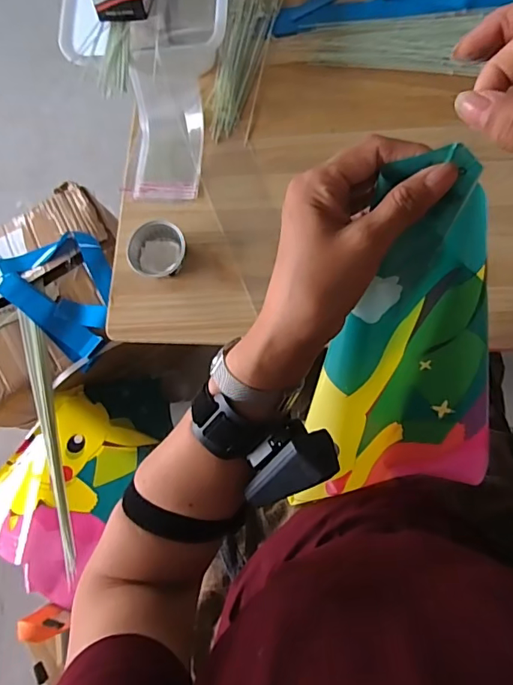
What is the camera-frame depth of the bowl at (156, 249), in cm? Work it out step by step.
Opposite edges: (126, 249), (186, 249)
Physical size parallel to the image plane: about 8.6 cm
Size in pixels = 186 - 126 = 60 px
Focal length: about 480 px
Distance = focal length * physical size / size in pixels = 480 * 8.6 / 60 = 68.8 cm
